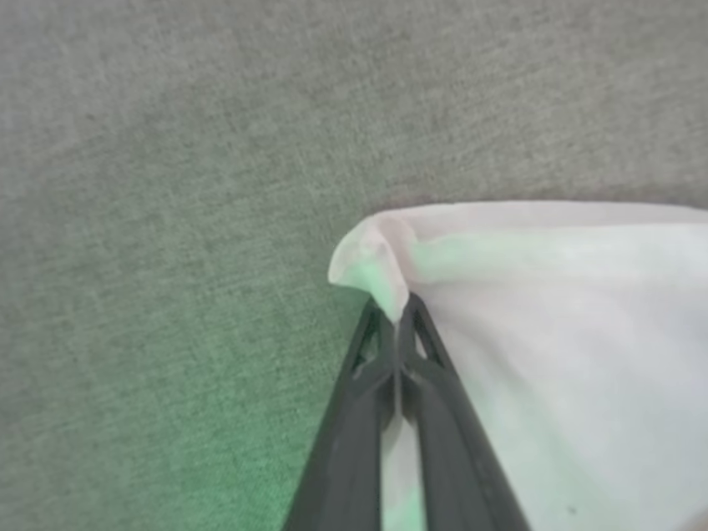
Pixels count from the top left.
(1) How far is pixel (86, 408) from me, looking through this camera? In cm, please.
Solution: It's 12.6 cm away.
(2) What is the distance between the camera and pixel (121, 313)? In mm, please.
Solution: Estimated at 121 mm.
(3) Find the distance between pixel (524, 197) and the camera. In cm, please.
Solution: Depth: 11.1 cm.
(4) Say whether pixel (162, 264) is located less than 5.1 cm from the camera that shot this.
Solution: nope
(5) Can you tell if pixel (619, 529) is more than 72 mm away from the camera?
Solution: yep
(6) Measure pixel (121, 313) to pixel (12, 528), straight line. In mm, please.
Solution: They're about 78 mm apart.
